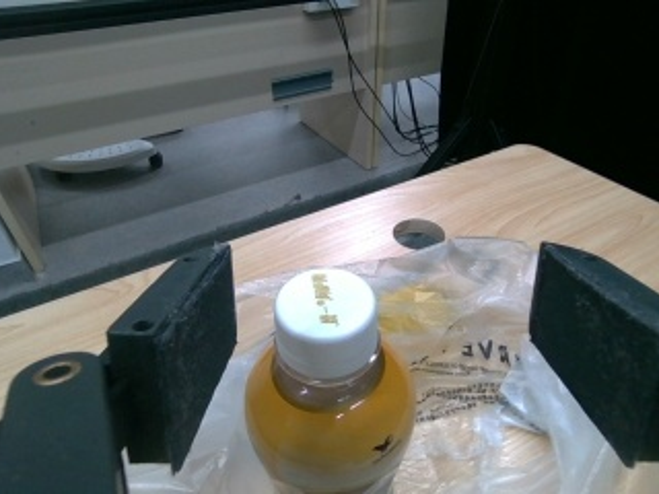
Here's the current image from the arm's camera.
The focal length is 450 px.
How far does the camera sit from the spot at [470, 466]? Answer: Approximately 0.250 m.
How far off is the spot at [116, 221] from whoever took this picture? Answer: Somewhere near 1.519 m.
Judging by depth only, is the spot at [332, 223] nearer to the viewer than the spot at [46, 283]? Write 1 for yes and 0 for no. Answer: 1
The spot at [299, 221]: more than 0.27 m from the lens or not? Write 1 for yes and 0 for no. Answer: 1
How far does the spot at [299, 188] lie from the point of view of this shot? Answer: Depth: 1.665 m.
